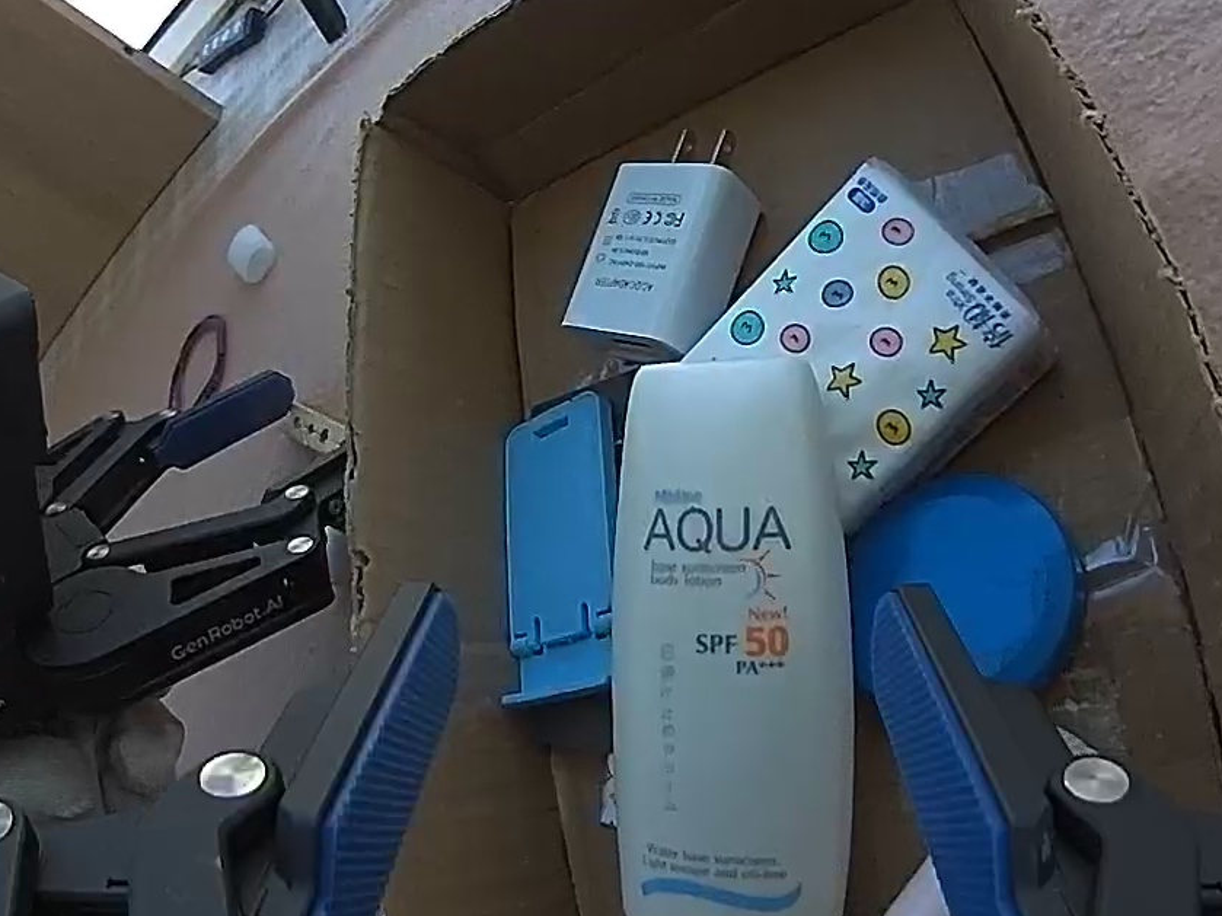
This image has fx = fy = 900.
Prompt: The white charger located at (676,223): how wide? Report lengths in m. Leave out the unit.
Response: 0.037

Prompt: Find the distance between the white charger located at (676,223) and the camera. Report lengths in m. Leave out the unit.
Response: 0.212

Prompt: Straight-line distance, the white charger located at (676,223) to the cardboard box located at (814,0)? Report lengths in m. Leave out the unit.
Response: 0.078

